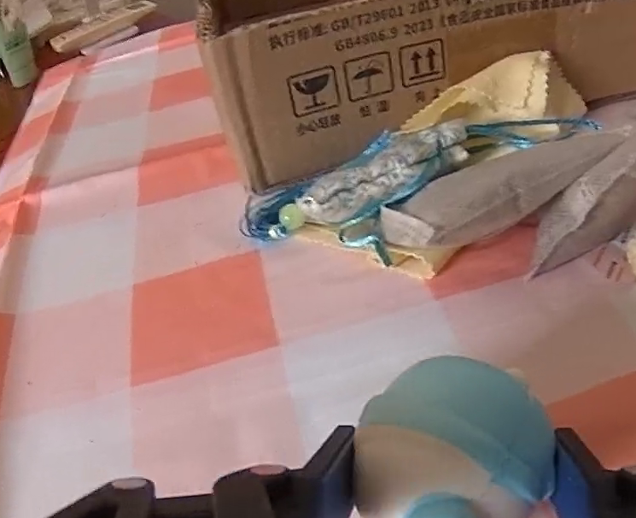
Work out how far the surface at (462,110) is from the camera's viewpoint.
Around 10.2 in
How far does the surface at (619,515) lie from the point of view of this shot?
Around 3.5 in
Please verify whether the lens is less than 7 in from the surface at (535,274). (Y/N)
N
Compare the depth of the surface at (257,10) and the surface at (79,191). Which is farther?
The surface at (257,10)
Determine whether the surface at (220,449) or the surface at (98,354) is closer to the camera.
The surface at (220,449)
